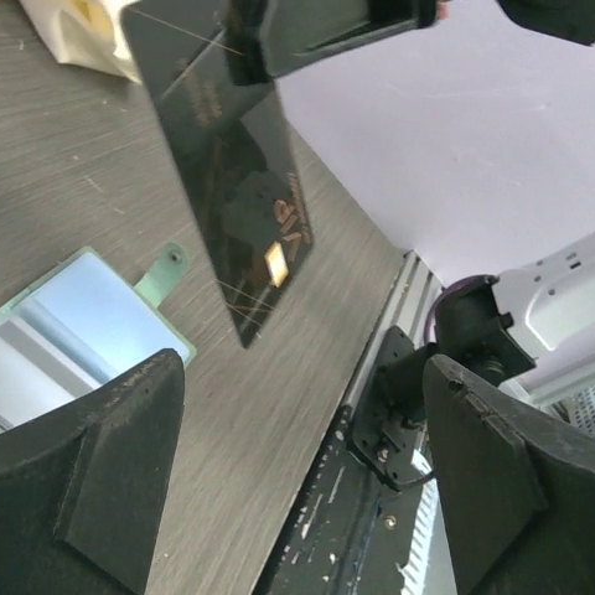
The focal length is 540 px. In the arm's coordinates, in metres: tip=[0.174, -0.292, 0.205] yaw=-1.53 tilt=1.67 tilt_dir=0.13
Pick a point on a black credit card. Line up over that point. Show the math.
Black credit card: pixel (221, 118)
Spot straight below the gripper: (32, 566)
Error right in the picture ≈ -0.054 m, ignoring height (the point only appears right of the landing spot because of the viewpoint)
Error up in the picture ≈ 0.025 m
Picture right, in the arm's axes = (cos(yaw), sin(yaw)) = (cos(-1.53), sin(-1.53)) = (0.041, -0.999)
Picture up, in the arm's axes = (-sin(yaw), cos(yaw)) = (0.999, 0.041)
Move = error right × picture right + error up × picture up = -0.054 × (0.041, -0.999) + 0.025 × (0.999, 0.041) = (0.023, 0.055) m
New position = tip + move = (0.174, -0.292) + (0.023, 0.055) = (0.197, -0.237) m
Length of the move = √(0.023² + 0.055²) = 0.060 m
Lined up before the move (within 0.02 m)? 0.060 ≥ 0.02, so no
